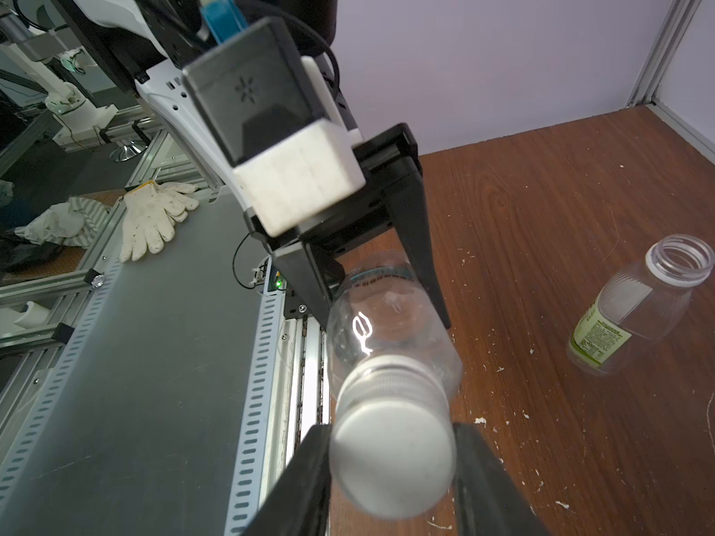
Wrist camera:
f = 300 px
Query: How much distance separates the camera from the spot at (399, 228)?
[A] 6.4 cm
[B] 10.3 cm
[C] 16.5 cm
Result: [C] 16.5 cm
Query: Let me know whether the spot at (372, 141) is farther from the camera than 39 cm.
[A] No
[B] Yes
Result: [A] No
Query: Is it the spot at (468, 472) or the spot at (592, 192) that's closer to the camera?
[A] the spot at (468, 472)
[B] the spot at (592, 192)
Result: [A] the spot at (468, 472)
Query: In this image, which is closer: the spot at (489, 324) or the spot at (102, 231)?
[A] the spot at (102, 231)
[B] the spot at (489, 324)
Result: [B] the spot at (489, 324)
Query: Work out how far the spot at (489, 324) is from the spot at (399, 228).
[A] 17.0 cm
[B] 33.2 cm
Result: [B] 33.2 cm
